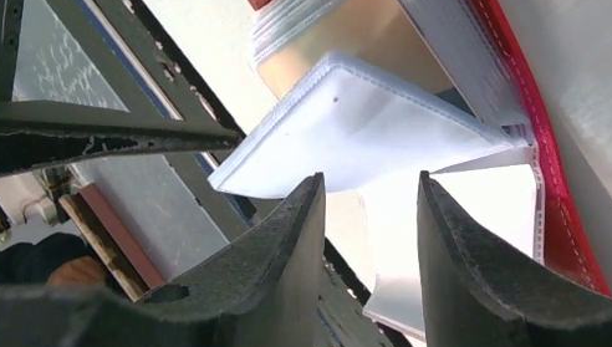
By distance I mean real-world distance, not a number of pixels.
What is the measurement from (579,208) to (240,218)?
0.251 metres

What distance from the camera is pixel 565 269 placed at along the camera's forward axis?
156 millimetres

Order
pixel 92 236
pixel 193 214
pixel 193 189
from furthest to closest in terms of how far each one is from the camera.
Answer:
pixel 92 236 > pixel 193 214 > pixel 193 189

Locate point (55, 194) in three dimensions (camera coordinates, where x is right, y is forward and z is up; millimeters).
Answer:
(-412, 954, -32)

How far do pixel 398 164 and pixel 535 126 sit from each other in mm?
45

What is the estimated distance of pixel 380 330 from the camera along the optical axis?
1.015 ft

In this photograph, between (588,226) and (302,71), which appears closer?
(588,226)

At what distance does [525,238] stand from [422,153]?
0.039 metres

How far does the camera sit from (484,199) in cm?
16.7

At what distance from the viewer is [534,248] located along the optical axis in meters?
0.147

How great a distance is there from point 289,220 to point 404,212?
0.106m

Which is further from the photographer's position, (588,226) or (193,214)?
(193,214)

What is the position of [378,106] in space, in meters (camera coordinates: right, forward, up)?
(0.019, 0.137, 0.017)

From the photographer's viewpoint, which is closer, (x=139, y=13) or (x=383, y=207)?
(x=383, y=207)

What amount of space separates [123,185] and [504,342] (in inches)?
22.86

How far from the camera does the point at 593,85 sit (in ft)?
0.413

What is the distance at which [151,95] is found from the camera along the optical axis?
375 mm

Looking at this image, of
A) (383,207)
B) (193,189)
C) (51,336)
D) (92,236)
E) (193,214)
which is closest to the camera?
(51,336)

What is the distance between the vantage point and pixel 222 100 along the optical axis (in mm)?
301

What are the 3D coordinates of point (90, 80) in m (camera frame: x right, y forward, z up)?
(-0.176, 0.460, 0.078)

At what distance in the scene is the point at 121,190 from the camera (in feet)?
2.048

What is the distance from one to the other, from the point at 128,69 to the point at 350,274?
0.682 ft

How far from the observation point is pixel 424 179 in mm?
137
